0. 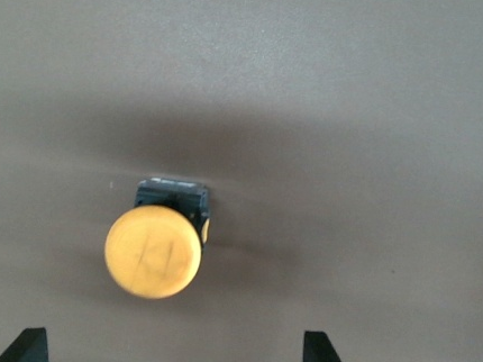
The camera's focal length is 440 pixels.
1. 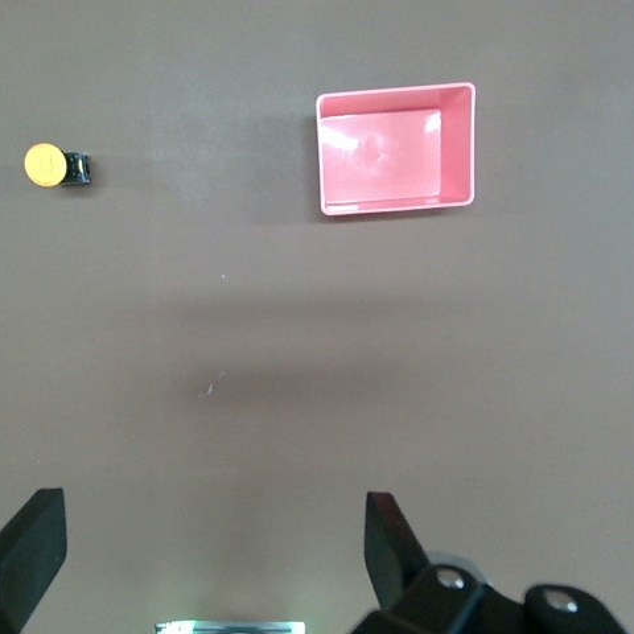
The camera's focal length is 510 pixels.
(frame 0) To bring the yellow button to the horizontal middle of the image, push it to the right.
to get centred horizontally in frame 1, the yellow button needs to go right.
